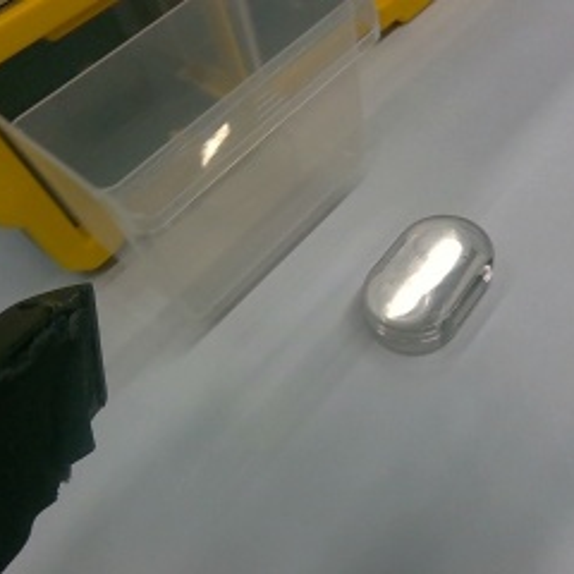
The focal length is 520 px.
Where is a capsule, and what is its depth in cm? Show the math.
Position in the image: (429, 278)
Edge pixels: (386, 253), (470, 313)
Size in pixels = √((470 - 386)² + (313 - 253)²) = 103 px
True size ≈ 4.2 cm
Distance from the camera = focal length · true size / size in pixels = 520 · 4.2 / 103 = 21.2 cm
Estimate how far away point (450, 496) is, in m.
0.184
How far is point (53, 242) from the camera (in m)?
0.242
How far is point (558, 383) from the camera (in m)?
0.198
